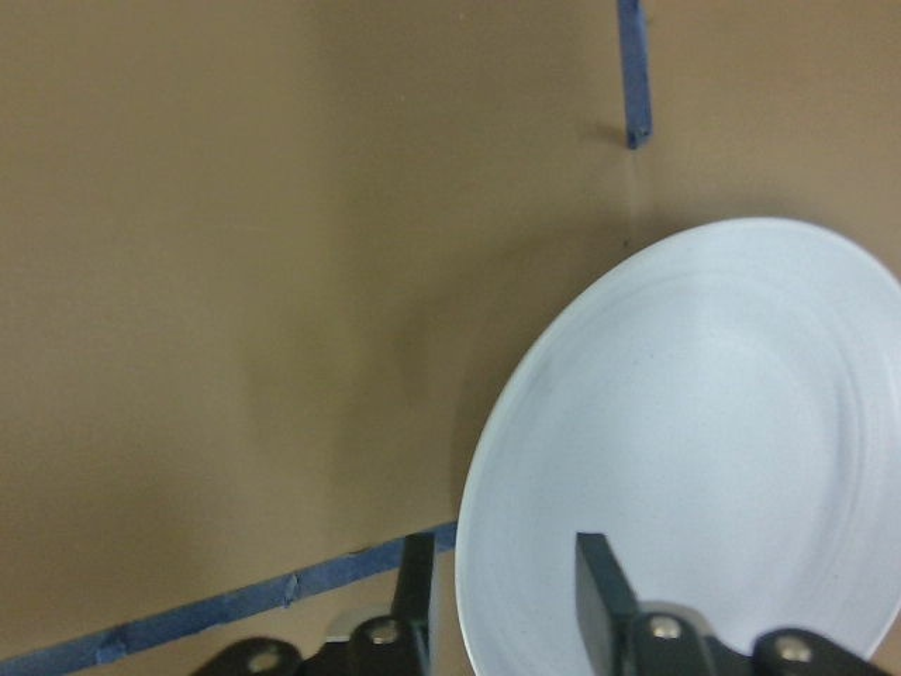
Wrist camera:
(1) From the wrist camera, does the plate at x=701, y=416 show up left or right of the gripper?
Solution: right
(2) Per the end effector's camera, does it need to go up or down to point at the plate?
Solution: up
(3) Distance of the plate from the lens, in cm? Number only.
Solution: 24.8
